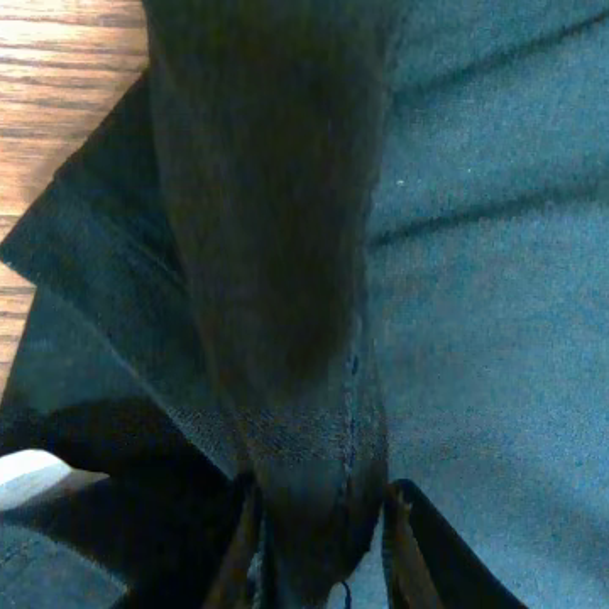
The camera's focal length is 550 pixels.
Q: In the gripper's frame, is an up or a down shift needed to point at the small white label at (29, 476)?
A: Down
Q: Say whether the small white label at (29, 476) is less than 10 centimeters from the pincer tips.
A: Yes
